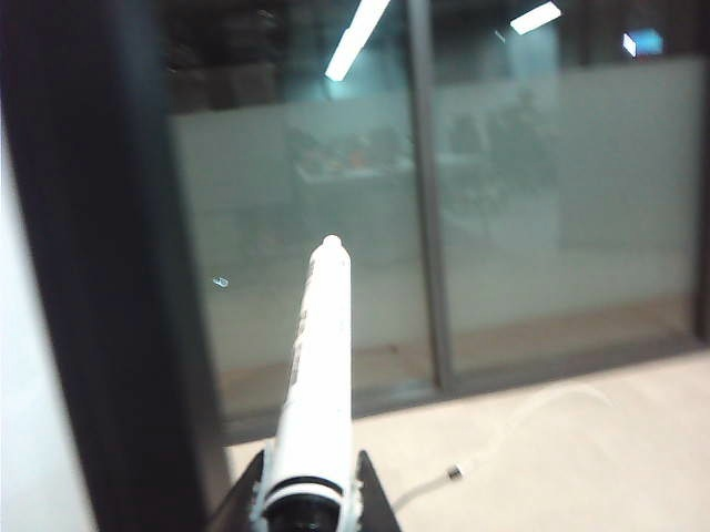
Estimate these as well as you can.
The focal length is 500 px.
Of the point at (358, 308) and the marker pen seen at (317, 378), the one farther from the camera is the point at (358, 308).
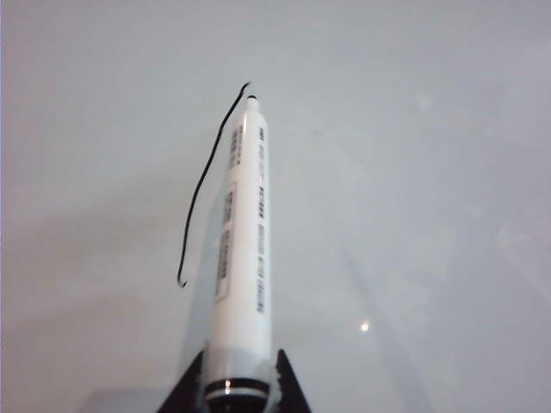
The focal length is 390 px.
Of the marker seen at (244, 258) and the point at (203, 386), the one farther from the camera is the marker seen at (244, 258).
